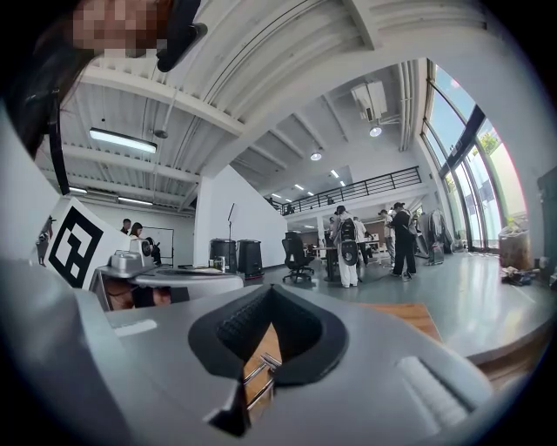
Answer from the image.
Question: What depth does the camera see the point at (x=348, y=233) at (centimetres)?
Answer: Roughly 219.4 centimetres from the viewpoint.

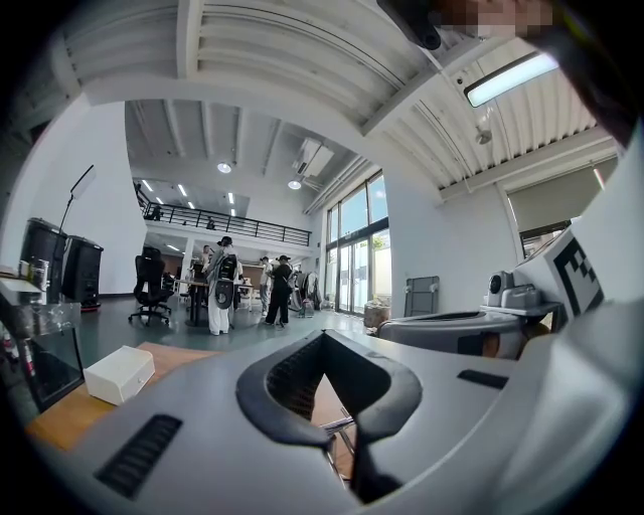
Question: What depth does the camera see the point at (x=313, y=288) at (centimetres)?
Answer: Roughly 600.1 centimetres from the viewpoint.

